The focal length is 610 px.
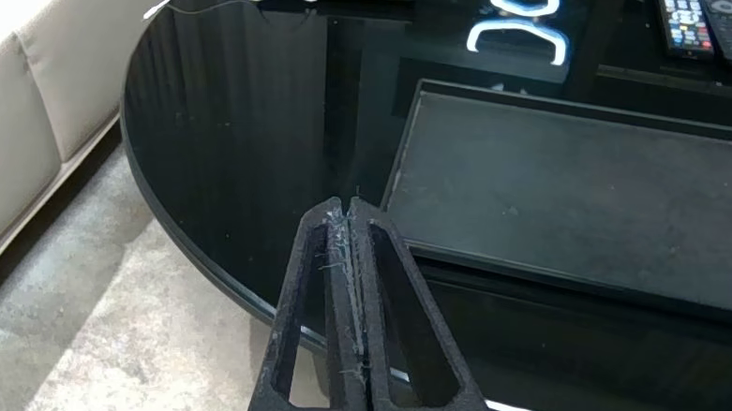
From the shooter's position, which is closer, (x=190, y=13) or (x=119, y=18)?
(x=190, y=13)

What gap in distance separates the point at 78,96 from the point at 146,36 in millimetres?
346

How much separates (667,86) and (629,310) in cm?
36.0

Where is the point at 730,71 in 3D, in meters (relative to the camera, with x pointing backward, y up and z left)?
(-0.771, 0.151, -0.413)

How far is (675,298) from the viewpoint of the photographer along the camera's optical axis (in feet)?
1.56

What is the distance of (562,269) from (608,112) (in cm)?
22.8

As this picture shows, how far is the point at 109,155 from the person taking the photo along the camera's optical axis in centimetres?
124.6

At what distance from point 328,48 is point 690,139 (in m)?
0.40

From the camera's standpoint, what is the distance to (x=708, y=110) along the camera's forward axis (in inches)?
27.81

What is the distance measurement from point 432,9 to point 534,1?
0.14m

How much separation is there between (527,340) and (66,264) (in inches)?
34.15

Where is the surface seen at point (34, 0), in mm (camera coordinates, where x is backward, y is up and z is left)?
(-887, 307, 496)

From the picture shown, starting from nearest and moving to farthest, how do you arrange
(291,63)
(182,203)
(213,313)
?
(182,203), (291,63), (213,313)

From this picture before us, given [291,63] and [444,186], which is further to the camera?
[291,63]

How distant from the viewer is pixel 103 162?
48.19 inches

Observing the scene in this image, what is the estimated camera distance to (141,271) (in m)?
1.03

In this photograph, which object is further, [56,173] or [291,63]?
[56,173]

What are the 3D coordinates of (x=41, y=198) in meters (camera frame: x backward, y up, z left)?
(-0.983, 0.013, 0.549)

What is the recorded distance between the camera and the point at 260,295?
18.02 inches

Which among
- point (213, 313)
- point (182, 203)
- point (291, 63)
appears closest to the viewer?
point (182, 203)

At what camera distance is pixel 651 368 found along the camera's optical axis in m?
0.44

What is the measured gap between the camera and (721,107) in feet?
2.34

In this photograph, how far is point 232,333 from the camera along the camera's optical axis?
3.113 feet
